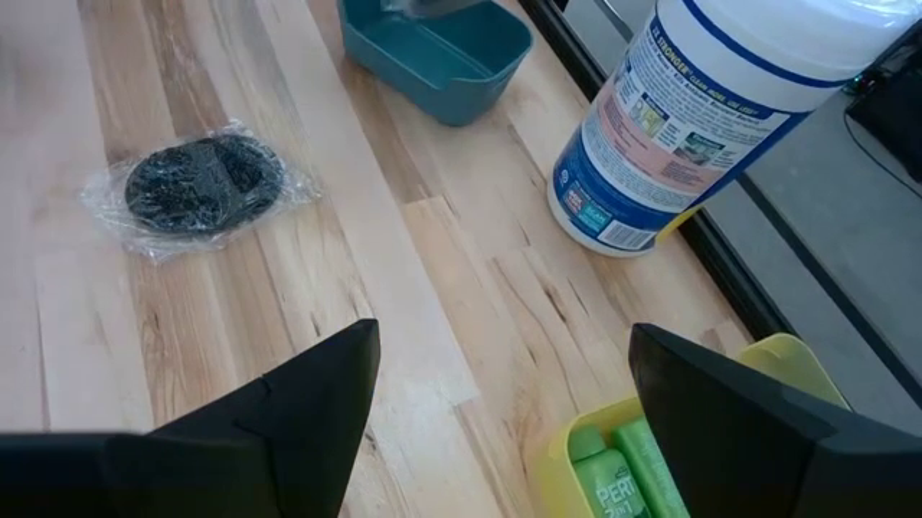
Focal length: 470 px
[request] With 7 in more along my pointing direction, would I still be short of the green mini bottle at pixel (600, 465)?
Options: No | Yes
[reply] No
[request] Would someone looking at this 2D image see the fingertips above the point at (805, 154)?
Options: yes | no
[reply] no
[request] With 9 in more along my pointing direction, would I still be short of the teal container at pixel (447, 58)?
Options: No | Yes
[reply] Yes
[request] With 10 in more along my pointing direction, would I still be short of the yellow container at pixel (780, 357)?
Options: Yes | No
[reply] No
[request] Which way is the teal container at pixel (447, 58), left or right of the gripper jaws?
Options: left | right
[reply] left
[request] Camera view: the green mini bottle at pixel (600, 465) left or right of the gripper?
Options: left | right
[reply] right
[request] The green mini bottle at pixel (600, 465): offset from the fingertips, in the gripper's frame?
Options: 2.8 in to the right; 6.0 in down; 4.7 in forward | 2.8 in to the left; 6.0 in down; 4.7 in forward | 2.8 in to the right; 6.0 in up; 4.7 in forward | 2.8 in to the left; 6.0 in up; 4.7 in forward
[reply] 2.8 in to the right; 6.0 in down; 4.7 in forward
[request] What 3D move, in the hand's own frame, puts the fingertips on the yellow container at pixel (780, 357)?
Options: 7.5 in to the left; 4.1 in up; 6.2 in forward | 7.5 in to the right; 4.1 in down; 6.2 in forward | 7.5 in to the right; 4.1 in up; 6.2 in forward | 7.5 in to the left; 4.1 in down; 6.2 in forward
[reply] 7.5 in to the right; 4.1 in down; 6.2 in forward
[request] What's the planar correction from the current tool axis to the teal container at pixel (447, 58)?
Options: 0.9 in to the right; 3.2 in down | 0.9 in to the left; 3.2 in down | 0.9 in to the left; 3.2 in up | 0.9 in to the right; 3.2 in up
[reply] 0.9 in to the left; 3.2 in up
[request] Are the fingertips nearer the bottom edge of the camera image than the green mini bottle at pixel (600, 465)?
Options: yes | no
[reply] no
